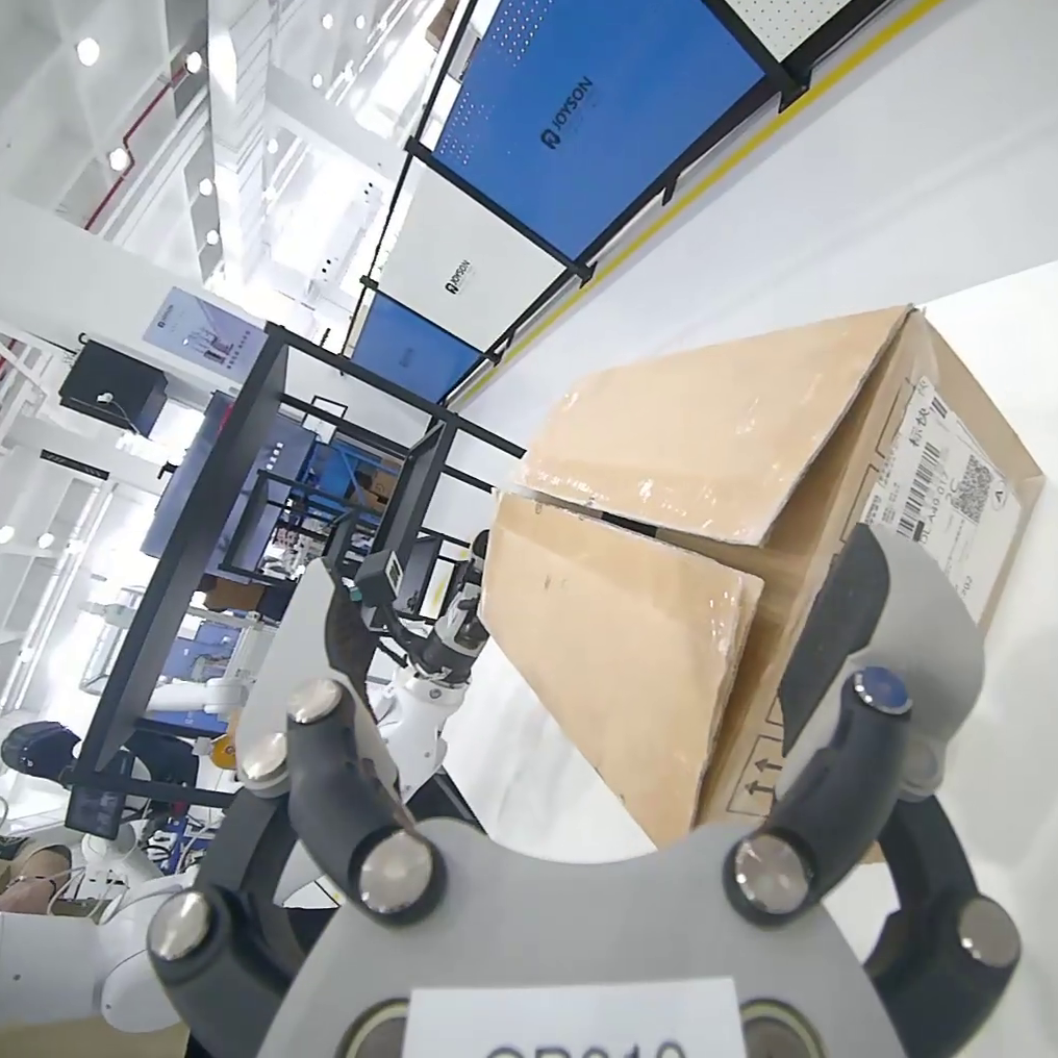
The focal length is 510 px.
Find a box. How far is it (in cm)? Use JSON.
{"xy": [685, 509], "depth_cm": 23.3}
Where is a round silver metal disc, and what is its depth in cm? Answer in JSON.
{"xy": [773, 876], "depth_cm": 5.5}
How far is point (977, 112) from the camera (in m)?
1.15
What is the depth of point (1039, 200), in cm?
94.8
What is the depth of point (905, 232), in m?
1.22
